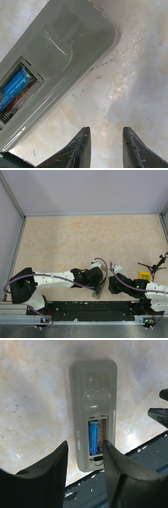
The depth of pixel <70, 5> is 160 mm.
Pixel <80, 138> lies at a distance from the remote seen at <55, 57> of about 65 mm.
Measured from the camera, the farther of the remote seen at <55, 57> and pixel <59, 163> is the remote seen at <55, 57>.
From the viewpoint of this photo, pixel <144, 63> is 162 mm away.
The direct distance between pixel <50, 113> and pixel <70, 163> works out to 107 mm.
